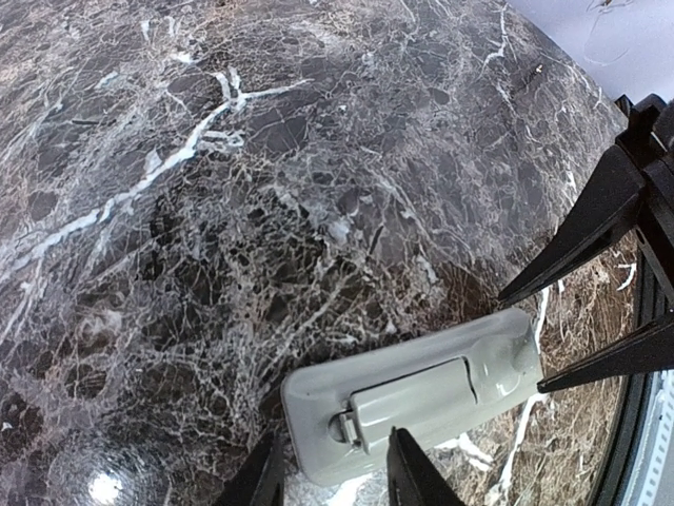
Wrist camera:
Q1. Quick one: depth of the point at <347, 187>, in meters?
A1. 0.181 meters

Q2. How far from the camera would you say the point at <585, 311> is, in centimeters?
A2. 20.8 centimeters

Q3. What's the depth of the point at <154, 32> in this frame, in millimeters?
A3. 180 millimeters

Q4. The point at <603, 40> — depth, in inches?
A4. 13.8 inches

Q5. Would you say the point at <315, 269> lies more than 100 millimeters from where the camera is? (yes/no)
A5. Yes

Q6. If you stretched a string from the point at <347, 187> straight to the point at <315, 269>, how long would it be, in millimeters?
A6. 47 millimeters

